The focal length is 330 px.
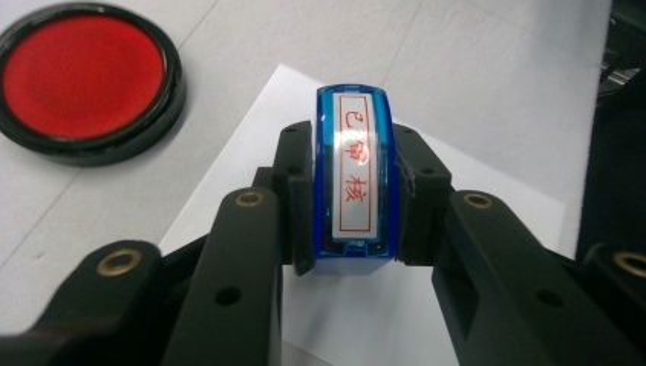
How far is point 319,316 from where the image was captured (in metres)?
0.118

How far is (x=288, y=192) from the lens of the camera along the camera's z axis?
8.4 centimetres

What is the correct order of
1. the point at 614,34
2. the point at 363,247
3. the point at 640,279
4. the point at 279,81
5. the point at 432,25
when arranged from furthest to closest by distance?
1. the point at 614,34
2. the point at 432,25
3. the point at 279,81
4. the point at 363,247
5. the point at 640,279

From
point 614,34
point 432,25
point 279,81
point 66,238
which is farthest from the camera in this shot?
point 614,34

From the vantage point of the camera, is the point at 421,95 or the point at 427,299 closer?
the point at 427,299

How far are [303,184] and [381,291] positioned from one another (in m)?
0.063

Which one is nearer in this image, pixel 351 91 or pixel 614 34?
pixel 351 91

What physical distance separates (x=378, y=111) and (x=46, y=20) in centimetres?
13.6

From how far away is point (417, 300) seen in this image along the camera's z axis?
125mm

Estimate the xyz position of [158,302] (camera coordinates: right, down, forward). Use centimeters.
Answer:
(-3.0, 2.2, 6.0)

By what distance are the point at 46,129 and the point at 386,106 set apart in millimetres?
119

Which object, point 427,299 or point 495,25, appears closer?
point 427,299

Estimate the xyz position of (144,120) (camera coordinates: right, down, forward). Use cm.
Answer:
(-6.6, -2.3, 12.2)

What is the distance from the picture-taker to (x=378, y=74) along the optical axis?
0.522 feet

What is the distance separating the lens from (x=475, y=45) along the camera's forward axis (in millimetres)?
175

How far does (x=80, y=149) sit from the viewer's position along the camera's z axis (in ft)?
0.380

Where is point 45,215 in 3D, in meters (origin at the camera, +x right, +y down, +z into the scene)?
(-0.100, 0.012, 0.117)

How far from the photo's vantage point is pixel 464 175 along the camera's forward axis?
0.147m

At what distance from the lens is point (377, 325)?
0.120 metres

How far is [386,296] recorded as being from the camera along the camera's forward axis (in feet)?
0.407

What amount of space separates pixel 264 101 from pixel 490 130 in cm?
10.7
